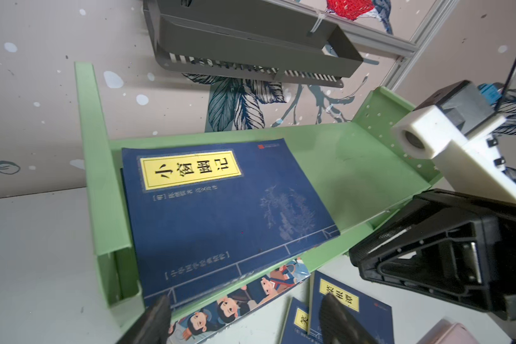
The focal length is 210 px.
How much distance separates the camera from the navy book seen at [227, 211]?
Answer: approximately 19.1 cm
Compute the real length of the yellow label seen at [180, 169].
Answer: approximately 9.1 cm
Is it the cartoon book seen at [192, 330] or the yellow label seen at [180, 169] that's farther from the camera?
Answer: the cartoon book
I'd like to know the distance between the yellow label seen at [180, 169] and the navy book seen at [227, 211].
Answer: approximately 5.8 cm
